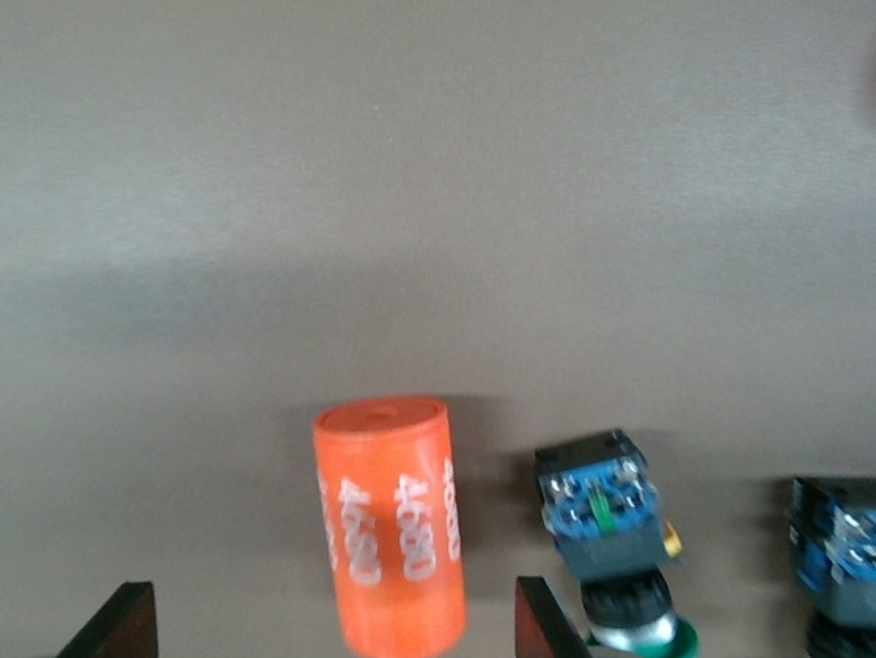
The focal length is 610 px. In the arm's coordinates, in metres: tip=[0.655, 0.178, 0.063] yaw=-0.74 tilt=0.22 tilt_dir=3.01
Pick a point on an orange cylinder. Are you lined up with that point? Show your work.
Orange cylinder: at (384, 458)
Going straight down, the gripper lands at: (361, 539)
Offset right in the picture ≈ 0.008 m
Offset up in the picture ≈ 0.027 m
Picture right, in the arm's axes = (cos(yaw), sin(yaw)) = (cos(-0.74), sin(-0.74)) = (0.738, -0.674)
Picture up, in the arm's axes = (-sin(yaw), cos(yaw)) = (0.674, 0.738)
Move = offset right × picture right + offset up × picture up = 0.008 × (0.738, -0.674) + 0.027 × (0.674, 0.738) = (0.024, 0.015) m
Target = tip + move = (0.655, 0.178) + (0.024, 0.015) = (0.679, 0.193) m
Distance to move = √(0.024² + 0.015²) = 0.028 m
Lined up (within 0.02 m)? 0.028 ≥ 0.02, so no
